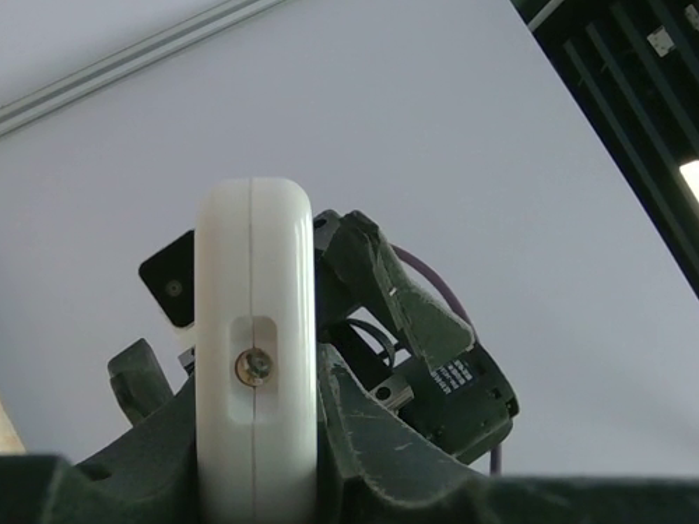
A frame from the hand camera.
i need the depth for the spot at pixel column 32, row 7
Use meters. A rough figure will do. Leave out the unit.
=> 0.66
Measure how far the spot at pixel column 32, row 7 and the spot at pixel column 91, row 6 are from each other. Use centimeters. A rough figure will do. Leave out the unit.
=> 8
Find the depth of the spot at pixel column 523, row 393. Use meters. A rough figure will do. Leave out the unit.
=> 0.90
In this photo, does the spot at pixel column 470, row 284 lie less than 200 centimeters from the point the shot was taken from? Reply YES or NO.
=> YES
